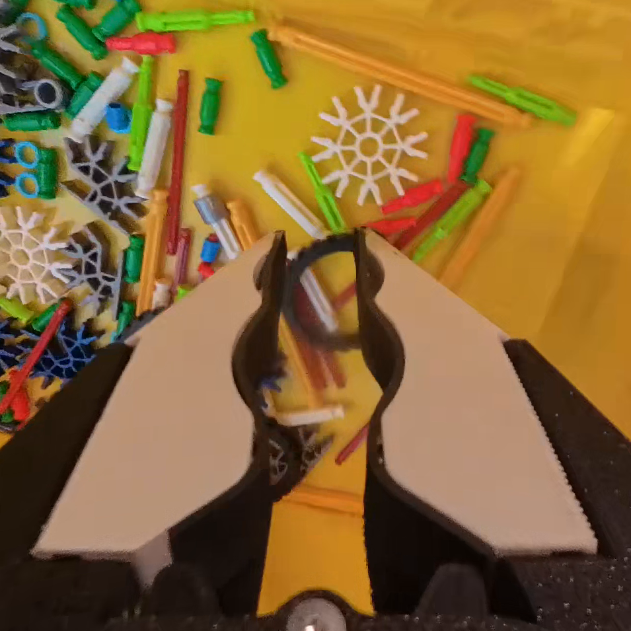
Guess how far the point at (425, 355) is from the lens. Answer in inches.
3.7 inches
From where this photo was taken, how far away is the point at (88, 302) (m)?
0.202 meters
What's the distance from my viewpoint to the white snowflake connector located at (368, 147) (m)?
0.174 meters
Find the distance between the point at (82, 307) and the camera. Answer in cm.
20.8 centimeters
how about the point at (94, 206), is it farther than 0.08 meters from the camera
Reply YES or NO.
YES
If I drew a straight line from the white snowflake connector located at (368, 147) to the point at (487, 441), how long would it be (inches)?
4.8 inches
